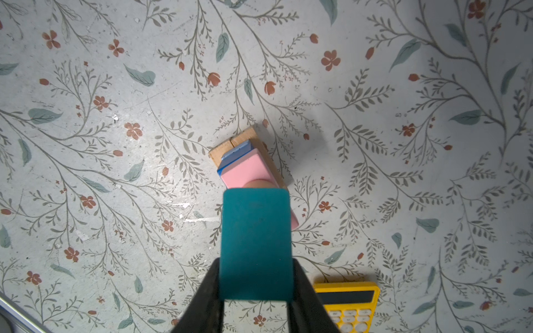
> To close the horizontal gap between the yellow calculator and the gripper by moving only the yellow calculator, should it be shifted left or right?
left
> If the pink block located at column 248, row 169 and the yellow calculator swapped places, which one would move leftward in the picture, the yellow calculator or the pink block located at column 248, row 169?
the yellow calculator
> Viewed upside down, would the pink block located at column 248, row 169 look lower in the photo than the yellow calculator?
yes
